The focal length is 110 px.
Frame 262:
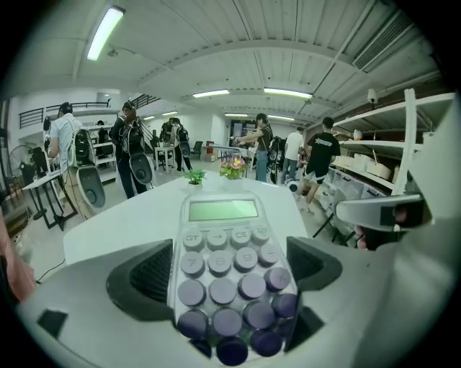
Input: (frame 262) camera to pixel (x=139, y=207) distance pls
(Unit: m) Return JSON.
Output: {"estimate_m": 0.29}
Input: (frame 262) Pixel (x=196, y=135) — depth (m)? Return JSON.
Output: {"estimate_m": 5.18}
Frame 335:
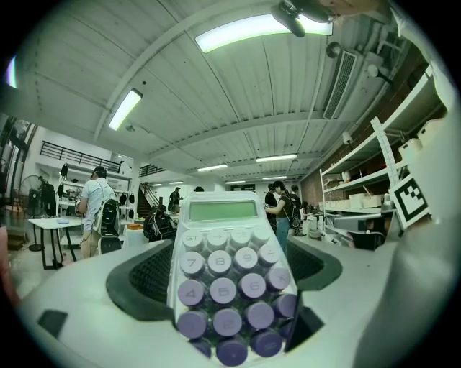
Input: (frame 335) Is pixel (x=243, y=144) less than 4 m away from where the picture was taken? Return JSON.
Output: {"estimate": true}
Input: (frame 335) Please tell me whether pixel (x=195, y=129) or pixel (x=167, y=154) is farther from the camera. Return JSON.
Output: {"estimate": "pixel (x=167, y=154)"}
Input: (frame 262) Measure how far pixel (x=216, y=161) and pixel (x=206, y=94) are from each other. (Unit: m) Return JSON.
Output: {"estimate_m": 3.24}
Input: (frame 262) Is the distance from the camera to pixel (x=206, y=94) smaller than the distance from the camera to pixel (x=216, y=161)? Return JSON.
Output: {"estimate": true}
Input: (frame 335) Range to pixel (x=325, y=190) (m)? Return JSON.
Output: {"estimate_m": 2.09}
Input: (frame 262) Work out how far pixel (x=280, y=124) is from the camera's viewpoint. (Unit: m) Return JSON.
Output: {"estimate_m": 5.20}
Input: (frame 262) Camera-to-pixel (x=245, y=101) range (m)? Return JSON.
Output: {"estimate_m": 3.76}
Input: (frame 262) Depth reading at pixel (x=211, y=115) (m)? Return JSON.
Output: {"estimate_m": 4.60}
